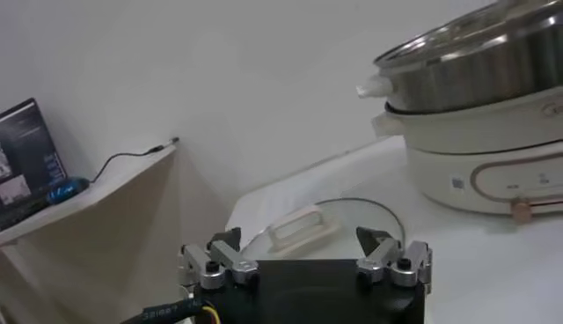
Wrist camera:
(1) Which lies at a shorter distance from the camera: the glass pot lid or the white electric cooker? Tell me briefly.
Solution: The white electric cooker is closer to the camera.
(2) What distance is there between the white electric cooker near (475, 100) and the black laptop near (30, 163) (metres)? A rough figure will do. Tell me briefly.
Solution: Close to 0.98 meters.
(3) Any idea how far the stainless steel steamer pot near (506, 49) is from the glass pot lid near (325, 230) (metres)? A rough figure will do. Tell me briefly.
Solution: Approximately 0.30 meters.
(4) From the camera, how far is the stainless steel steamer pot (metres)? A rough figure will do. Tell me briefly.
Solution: Close to 0.26 meters.
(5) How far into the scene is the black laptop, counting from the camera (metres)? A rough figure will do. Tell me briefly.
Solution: It's roughly 0.75 meters from the lens.
